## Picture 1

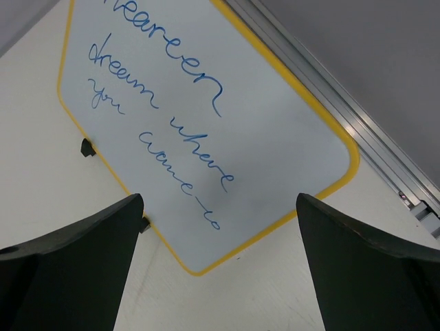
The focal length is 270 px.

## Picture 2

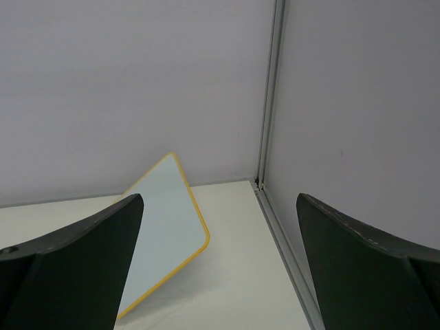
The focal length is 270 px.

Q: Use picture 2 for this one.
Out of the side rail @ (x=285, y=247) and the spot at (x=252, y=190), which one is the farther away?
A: the spot at (x=252, y=190)
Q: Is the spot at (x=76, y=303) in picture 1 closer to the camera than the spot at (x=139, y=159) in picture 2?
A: yes
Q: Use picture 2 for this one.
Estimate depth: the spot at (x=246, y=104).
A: 841 mm
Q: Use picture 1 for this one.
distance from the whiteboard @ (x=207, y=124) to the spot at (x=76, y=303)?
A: 197 mm
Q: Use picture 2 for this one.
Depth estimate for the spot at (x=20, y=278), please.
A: 61 mm
